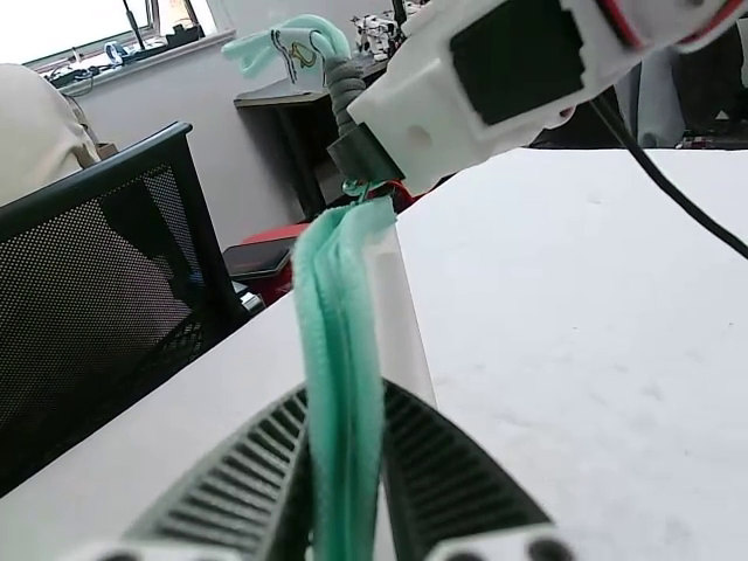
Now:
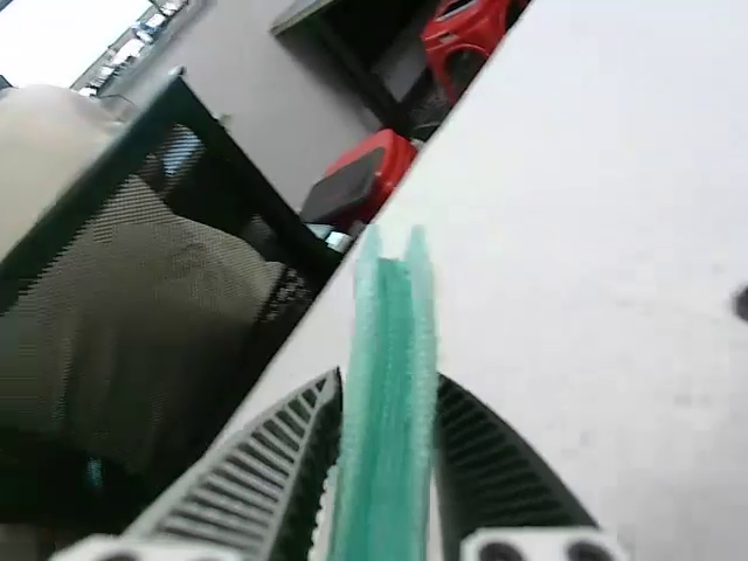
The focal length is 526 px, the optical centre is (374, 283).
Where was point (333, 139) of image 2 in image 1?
[256, 212]
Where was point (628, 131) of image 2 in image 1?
[474, 276]
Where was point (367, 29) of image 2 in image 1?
[320, 136]
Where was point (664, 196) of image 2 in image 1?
[479, 319]
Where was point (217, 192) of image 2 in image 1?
[165, 214]
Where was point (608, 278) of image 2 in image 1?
[432, 357]
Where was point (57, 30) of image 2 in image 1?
[37, 18]
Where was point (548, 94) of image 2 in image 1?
[436, 237]
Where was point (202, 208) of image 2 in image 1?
[148, 221]
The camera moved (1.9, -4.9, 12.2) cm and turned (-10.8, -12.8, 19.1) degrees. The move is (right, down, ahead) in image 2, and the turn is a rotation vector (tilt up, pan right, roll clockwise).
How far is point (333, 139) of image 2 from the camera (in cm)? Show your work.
Match in image 1: (256, 212)
Lens distortion: small
With the camera's turn undone = (256, 212) rotated by (10.8, 12.8, -19.1) degrees = (338, 137)
Shift in x = 338 - 333 = 5 px, too small to triangulate
Estimated depth ≈ 236.5 cm
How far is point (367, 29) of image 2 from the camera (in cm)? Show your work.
Match in image 1: (320, 136)
Lens distortion: small
With the camera's turn undone = (320, 136) rotated by (10.8, 12.8, -19.1) degrees = (371, 33)
Shift in x = 371 - 367 = 4 px, too small to triangulate
Estimated depth ≈ 221.2 cm
